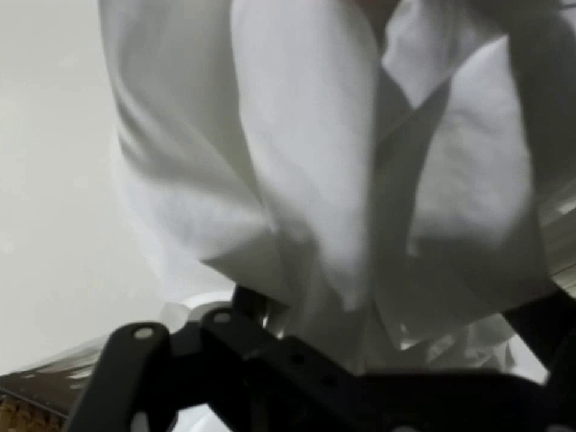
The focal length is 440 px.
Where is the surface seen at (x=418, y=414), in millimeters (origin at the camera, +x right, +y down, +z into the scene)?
(23, 34, 75)

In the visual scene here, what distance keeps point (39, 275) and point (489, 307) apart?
0.258 meters

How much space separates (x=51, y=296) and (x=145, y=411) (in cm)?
24.0

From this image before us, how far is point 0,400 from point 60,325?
0.303 feet

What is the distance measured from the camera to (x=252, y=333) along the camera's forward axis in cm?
10.8

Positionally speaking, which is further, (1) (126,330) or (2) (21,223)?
(2) (21,223)

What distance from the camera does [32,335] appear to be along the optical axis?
0.318 meters

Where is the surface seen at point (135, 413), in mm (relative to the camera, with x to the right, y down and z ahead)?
(-29, 38, 85)

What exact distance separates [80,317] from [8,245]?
0.076 meters

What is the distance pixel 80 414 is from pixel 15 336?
0.282m

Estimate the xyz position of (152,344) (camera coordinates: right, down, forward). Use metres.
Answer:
(-0.032, 0.030, 0.104)

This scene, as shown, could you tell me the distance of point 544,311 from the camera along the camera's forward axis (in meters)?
0.128

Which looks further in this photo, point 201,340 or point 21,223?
point 21,223

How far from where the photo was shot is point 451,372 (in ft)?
0.313

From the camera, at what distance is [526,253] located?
144 mm

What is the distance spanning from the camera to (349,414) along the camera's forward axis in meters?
0.073

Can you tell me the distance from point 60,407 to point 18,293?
0.142 m

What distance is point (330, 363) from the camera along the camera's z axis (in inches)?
3.56

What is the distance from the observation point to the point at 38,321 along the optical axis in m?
0.309

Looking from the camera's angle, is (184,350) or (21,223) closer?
(184,350)

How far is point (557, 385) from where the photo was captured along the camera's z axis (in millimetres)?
80
